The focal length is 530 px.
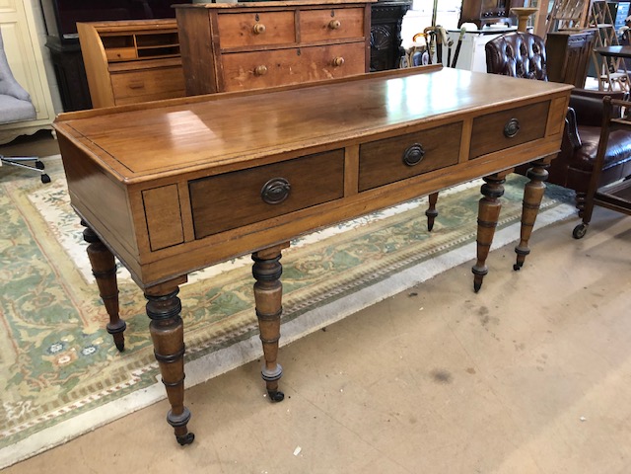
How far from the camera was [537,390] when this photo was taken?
5.57ft

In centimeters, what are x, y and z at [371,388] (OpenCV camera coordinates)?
(18, 49, 171)

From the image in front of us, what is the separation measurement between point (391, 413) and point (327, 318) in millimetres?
536

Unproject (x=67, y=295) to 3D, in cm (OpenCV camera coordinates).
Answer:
(-104, 24, 220)

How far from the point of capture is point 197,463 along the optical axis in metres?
1.45

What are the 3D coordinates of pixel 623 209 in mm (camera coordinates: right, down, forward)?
(1510, -133, 2578)

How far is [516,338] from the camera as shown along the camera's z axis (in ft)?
6.39

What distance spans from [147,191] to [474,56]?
5045mm

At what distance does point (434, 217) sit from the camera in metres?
2.72

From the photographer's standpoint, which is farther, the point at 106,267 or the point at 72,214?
the point at 72,214

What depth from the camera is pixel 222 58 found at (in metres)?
2.43

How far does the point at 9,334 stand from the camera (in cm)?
196

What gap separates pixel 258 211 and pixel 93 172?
0.41 meters

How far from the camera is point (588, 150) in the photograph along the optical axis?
271cm

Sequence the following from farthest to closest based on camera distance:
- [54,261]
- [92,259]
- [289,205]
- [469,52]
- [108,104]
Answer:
[469,52] > [108,104] > [54,261] > [92,259] > [289,205]

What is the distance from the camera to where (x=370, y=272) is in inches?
93.4

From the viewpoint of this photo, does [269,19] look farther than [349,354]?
Yes

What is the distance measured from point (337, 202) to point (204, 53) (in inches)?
54.7

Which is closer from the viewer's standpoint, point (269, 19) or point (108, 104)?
point (269, 19)

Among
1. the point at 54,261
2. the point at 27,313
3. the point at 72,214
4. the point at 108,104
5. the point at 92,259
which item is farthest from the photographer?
the point at 108,104

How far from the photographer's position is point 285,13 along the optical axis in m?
2.59

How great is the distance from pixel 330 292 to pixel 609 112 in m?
1.56

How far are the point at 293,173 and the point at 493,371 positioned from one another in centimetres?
102
